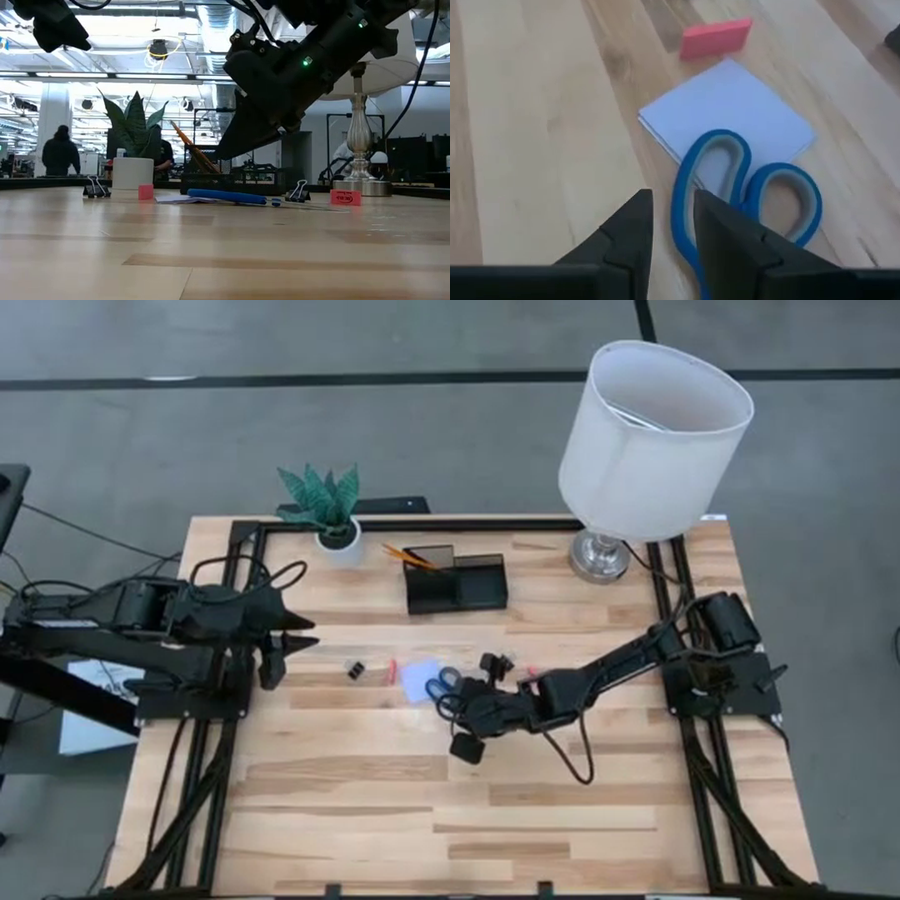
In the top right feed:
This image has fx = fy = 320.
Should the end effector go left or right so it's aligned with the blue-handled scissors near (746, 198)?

right

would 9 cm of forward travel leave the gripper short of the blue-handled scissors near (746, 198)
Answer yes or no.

No.

